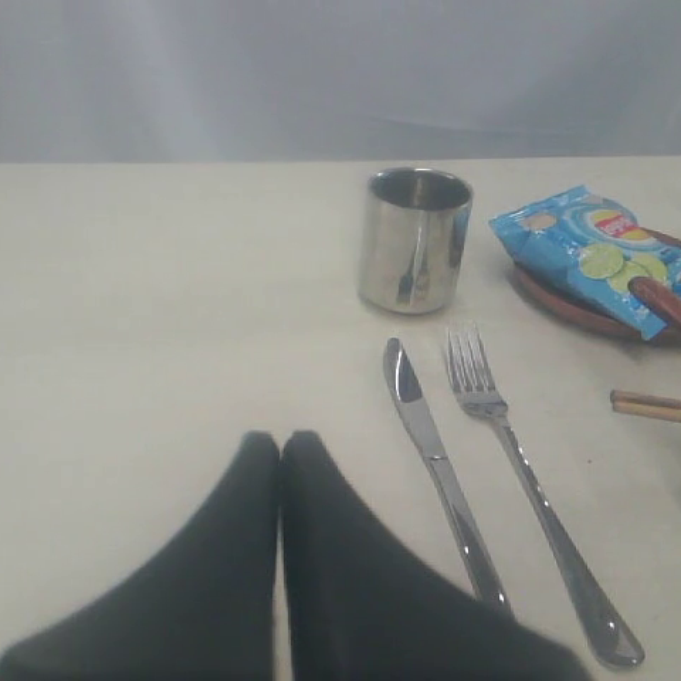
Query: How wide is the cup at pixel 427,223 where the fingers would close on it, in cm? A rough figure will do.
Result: 6 centimeters wide.
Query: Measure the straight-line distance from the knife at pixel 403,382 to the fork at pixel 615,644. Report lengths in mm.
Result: Somewhere around 167 millimeters.
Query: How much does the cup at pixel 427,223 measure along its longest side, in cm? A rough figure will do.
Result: Approximately 10 centimeters.
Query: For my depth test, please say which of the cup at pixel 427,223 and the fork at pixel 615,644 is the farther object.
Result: The cup is deeper.
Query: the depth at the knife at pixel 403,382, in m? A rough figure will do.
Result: The camera is 0.40 meters from the knife at pixel 403,382.
